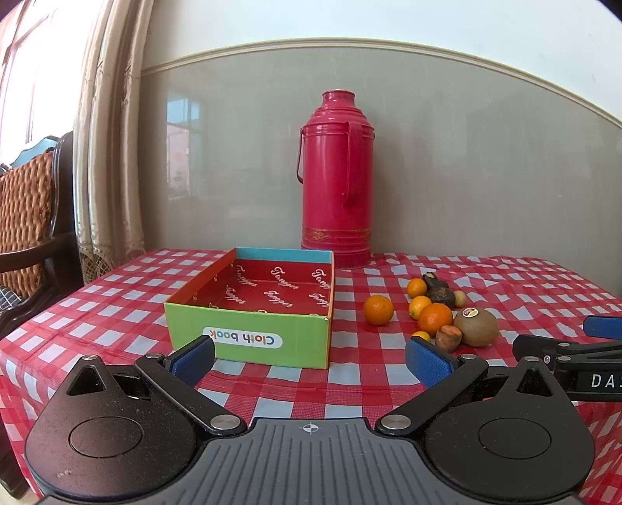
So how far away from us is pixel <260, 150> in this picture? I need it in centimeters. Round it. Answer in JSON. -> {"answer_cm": 65}
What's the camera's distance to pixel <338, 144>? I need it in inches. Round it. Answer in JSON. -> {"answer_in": 19}
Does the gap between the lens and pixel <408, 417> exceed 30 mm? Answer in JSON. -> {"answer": true}
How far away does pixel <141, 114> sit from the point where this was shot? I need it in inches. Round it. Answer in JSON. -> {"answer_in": 25}
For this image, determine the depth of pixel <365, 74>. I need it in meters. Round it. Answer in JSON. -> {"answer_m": 0.57}
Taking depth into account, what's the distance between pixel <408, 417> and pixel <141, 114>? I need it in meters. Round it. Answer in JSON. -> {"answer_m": 0.90}
